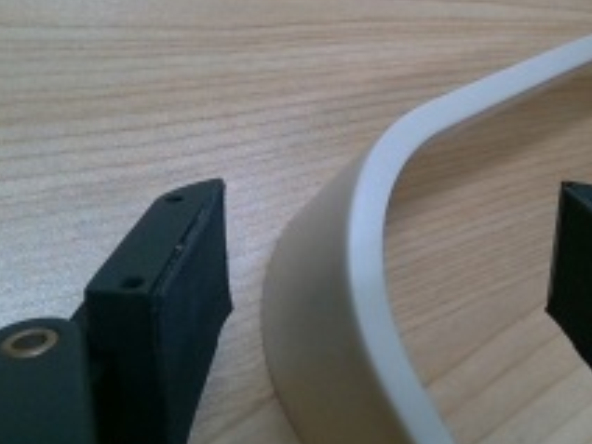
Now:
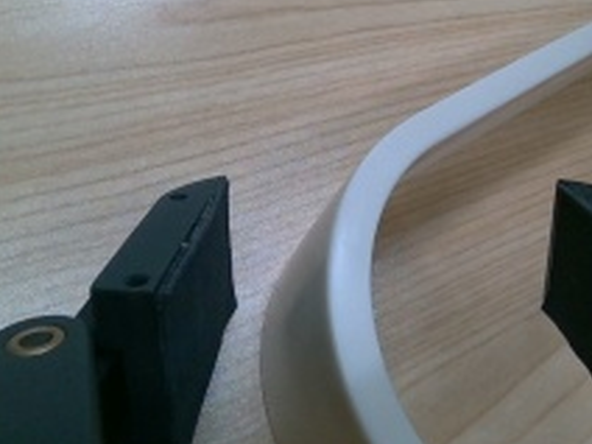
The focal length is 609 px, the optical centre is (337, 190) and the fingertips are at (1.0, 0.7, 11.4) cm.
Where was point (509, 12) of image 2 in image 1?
[497, 20]
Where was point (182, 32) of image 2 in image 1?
[206, 0]
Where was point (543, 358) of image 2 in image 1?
[501, 329]
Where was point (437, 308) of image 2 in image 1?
[415, 277]
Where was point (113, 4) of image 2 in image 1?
out of view
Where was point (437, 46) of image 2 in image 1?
[431, 42]
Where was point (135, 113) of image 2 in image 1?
[159, 70]
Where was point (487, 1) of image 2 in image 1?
[478, 7]
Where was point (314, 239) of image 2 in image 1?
[323, 209]
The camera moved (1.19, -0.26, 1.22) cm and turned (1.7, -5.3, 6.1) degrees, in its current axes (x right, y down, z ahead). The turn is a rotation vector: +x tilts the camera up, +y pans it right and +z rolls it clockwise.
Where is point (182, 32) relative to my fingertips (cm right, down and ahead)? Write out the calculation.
Match in image 1: (206, 0)
Lens distortion: small
Without the rotation = (206, 0) rotated by (-1.7, 5.3, -6.1) degrees = (247, 34)
Shift in x = 247 - 182 = 65 px
Pixels from centre = 247 - 337 = -90 px
Depth = (focal length × move right - pixels from centre × move ahead) / shift = (609 × 1.19 - (-90) × 1.22) / 65 = (724.71 - (-109.8)) / 65 = 834.51 / 65 = 12.8 cm
Right of the camera = (x - centre x) × depth / focal length = (182 - 337) × 12.8 / 609 = -3.3 cm
Down from the camera = (y - centre y) × depth / focal length = (32 - 190) × 12.8 / 609 = -3.3 cm
Offset = (right, down, depth) - fingertips = (-3.3, -3.3, 12.8) - (1.0, 0.7, 11.4) = (-4.3, -4.0, 1.4) cm
Would closing now pinch that exact spot? no
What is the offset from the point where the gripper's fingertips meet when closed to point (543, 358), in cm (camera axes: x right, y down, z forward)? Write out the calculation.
Match in image 1: (501, 329)
Lens distortion: small
Without the rotation = (501, 329) rotated by (-1.7, 5.3, -6.1) degrees = (580, 331)
Shift in x = 580 - 543 = 37 px
Pixels from centre = 580 - 337 = 243 px
Depth = (focal length × move right - pixels from centre × move ahead) / shift = (609 × 1.19 - 243 × 1.22) / 37 = (724.71 - 296.46) / 37 = 428.25 / 37 = 11.6 cm
Right of the camera = (x - centre x) × depth / focal length = (543 - 337) × 11.6 / 609 = 3.9 cm
Down from the camera = (y - centre y) × depth / focal length = (358 - 190) × 11.6 / 609 = 3.2 cm
Offset = (right, down, depth) - fingertips = (3.9, 3.2, 11.6) - (1.0, 0.7, 11.4) = (2.9, 2.5, 0.2) cm
Would closing now pinch that exact spot? no
